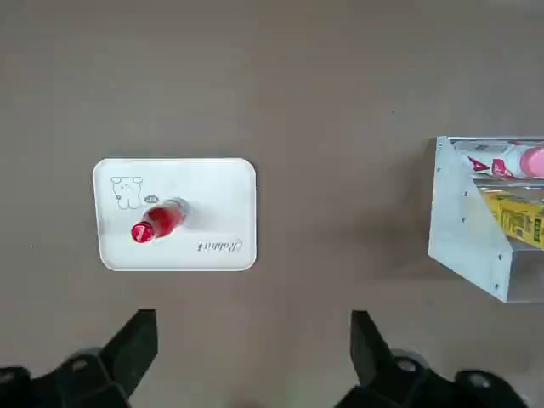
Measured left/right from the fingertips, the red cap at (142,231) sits 0.18 metres left.
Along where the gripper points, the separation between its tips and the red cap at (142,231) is 0.30 metres.
